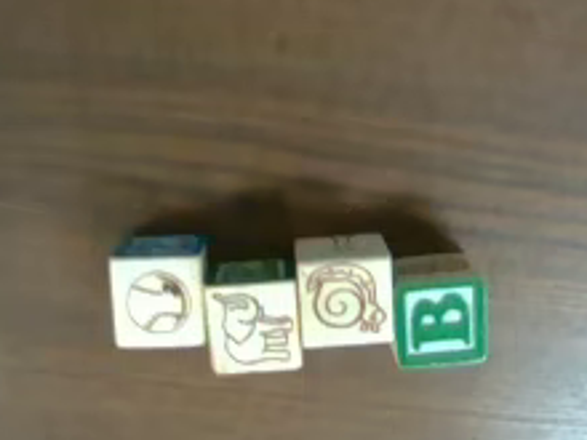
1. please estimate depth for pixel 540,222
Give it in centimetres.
30.7 centimetres
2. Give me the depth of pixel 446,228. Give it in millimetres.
307 millimetres
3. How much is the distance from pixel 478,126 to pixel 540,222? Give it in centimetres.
4.1 centimetres
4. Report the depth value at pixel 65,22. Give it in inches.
11.5 inches
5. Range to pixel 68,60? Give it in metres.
0.296 metres
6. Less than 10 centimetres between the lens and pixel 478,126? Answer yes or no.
No
